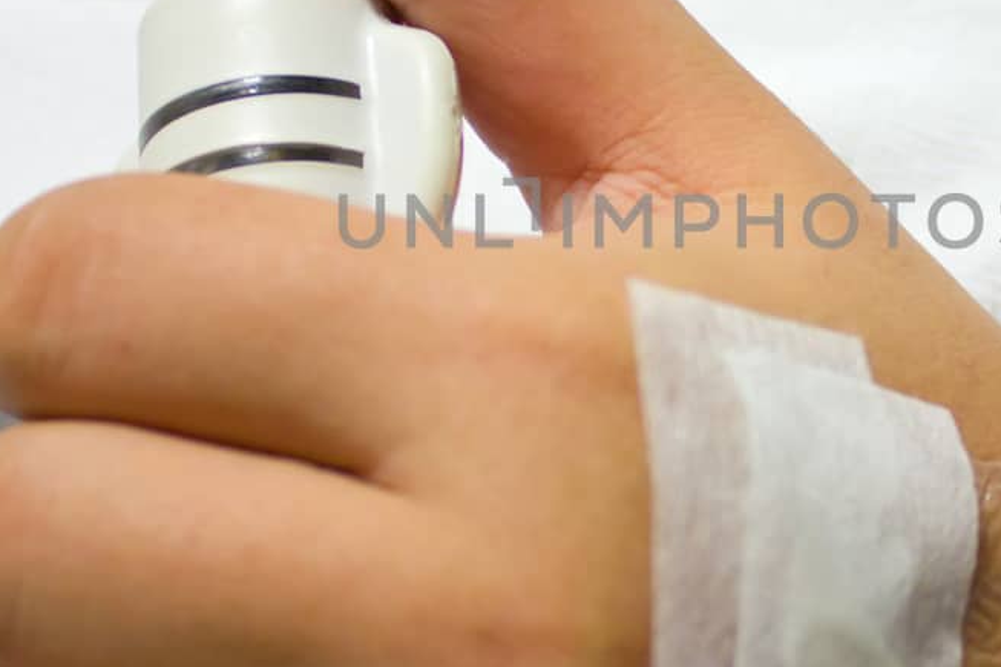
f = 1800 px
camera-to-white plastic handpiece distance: 0.221 metres.
